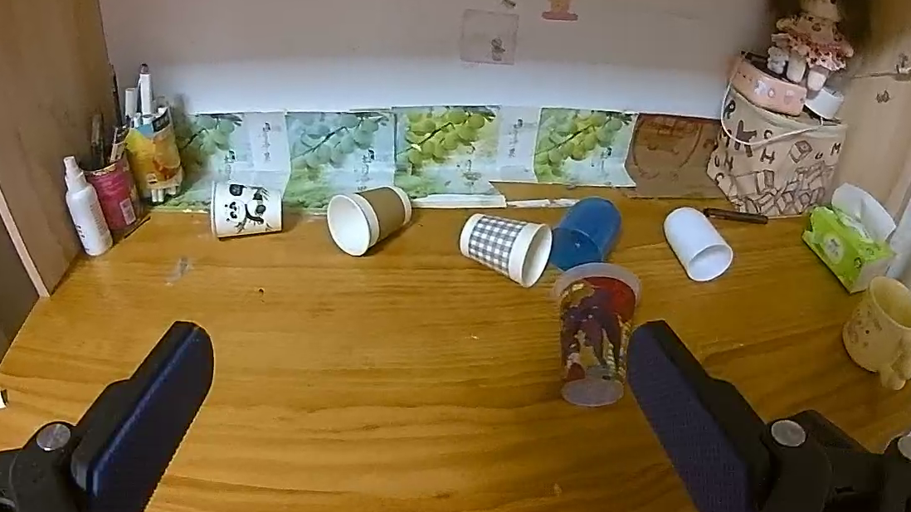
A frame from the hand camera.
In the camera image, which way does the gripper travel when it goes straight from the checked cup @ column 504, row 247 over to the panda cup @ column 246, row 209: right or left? left
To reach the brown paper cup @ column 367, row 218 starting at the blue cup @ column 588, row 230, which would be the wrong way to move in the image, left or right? right
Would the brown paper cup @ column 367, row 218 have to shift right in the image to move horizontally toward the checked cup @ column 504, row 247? yes
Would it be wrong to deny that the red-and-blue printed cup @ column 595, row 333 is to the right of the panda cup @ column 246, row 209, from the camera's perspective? yes
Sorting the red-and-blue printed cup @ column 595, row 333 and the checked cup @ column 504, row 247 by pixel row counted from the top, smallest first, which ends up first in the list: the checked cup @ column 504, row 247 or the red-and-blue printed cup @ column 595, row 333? the checked cup
